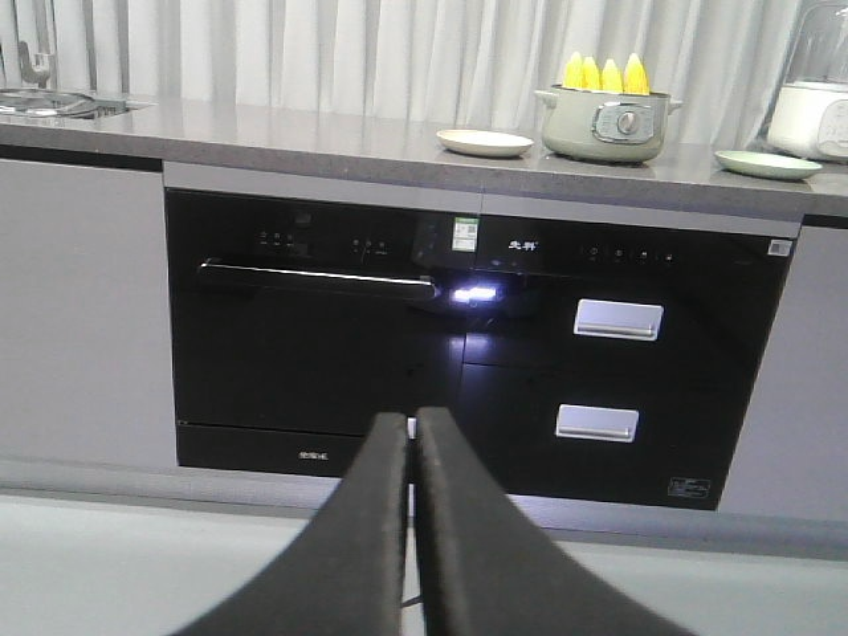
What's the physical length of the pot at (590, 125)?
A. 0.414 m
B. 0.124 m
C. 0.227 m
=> C.
